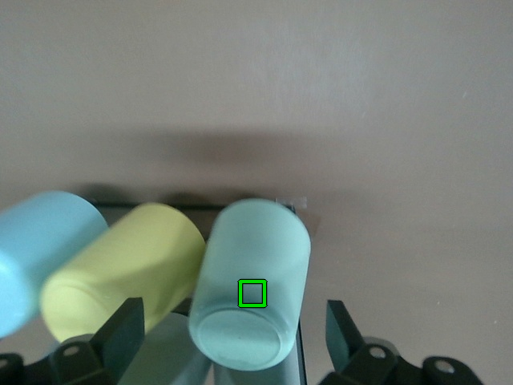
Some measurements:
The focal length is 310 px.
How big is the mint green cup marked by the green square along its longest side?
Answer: 10.4 cm.
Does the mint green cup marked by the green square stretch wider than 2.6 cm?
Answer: yes
